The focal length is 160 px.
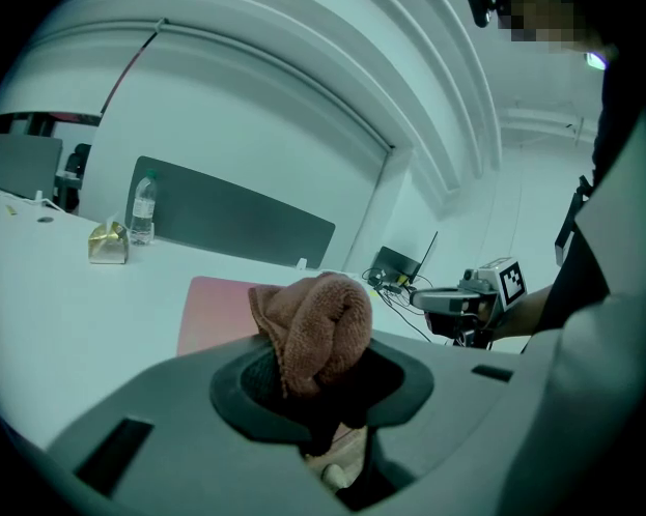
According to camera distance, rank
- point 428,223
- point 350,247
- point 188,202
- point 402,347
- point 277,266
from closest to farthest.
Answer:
point 402,347
point 188,202
point 277,266
point 350,247
point 428,223

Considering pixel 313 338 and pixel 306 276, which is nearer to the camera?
pixel 313 338

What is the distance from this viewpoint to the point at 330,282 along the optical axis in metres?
0.076

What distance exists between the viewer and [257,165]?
65.7cm

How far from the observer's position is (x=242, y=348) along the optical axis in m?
0.069

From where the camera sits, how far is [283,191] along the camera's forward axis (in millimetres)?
776

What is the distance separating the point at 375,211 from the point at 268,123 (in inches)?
34.97

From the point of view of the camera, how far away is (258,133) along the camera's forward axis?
1.957 ft

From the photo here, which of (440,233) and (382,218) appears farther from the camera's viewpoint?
(440,233)

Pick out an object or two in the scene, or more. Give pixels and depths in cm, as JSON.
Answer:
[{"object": "cloth", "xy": [314, 332], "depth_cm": 7.0}]

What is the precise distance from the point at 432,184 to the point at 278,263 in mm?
1584

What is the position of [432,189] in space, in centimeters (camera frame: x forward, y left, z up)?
(127.9, -108.0, 67.2)

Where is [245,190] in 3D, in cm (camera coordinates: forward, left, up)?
(46.1, 25.7, 22.5)

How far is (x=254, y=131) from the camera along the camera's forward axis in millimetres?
583

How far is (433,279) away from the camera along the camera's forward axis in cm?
147.5

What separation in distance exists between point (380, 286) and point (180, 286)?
802 millimetres

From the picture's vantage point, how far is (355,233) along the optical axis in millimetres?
1169

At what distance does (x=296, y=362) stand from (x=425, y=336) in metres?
0.641
